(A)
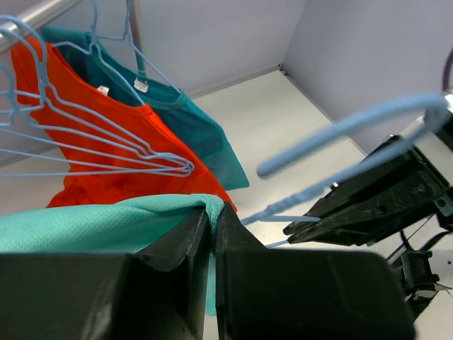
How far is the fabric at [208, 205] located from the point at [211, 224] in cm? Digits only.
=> 1.1
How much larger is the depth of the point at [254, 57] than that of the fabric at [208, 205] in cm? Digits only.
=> 83.5
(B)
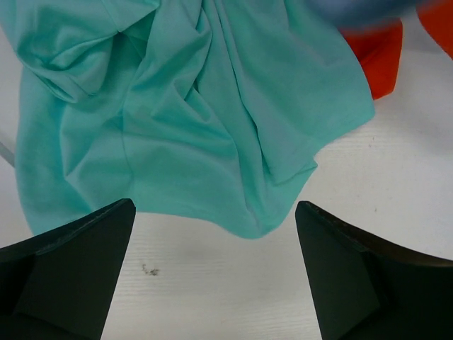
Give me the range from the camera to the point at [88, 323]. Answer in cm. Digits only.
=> 10.1
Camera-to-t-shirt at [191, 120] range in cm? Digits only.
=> 23.7
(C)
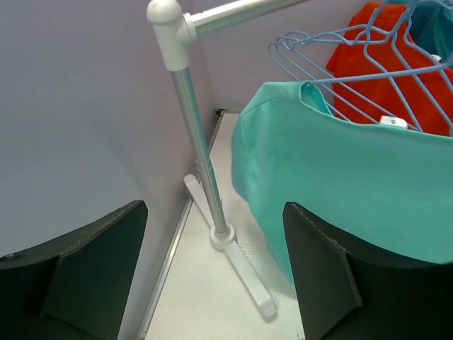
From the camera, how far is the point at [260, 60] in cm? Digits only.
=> 72.4
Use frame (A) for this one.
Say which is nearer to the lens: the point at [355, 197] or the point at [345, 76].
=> point at [355, 197]
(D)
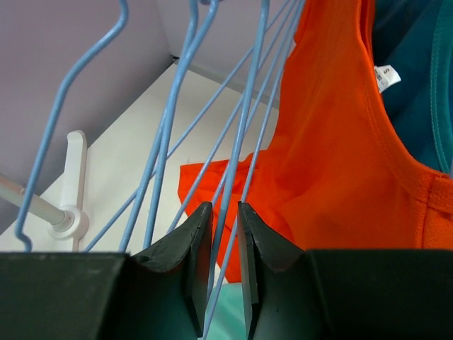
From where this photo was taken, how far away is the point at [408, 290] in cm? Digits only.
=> 3.0
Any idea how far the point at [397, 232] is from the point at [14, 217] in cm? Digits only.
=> 61.4
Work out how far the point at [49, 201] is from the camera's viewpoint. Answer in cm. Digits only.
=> 50.9
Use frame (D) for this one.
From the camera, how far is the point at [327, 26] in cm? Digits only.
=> 26.3
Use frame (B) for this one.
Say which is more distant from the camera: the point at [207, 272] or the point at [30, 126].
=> point at [207, 272]
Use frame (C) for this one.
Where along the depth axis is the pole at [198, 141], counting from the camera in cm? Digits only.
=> 36.4
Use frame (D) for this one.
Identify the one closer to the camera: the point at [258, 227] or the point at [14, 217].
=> point at [258, 227]
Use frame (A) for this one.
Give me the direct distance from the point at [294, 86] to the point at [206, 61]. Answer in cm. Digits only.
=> 36.2
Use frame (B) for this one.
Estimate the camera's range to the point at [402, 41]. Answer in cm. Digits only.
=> 27.5
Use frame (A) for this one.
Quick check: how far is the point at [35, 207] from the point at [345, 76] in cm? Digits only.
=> 96.0
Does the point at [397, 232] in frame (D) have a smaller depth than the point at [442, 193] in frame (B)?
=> Yep
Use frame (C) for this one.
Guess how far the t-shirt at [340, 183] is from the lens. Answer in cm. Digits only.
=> 32.8
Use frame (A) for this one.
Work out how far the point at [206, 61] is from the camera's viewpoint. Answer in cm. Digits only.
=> 84.4
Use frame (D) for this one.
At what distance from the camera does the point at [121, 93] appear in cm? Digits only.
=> 61.0
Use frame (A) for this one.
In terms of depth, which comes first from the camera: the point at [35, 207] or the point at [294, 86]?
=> point at [35, 207]
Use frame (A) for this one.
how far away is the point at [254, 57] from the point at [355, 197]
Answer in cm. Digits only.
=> 83.2
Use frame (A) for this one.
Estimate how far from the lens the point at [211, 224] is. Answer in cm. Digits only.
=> 11.4
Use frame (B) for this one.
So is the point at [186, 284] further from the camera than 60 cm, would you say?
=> Nope
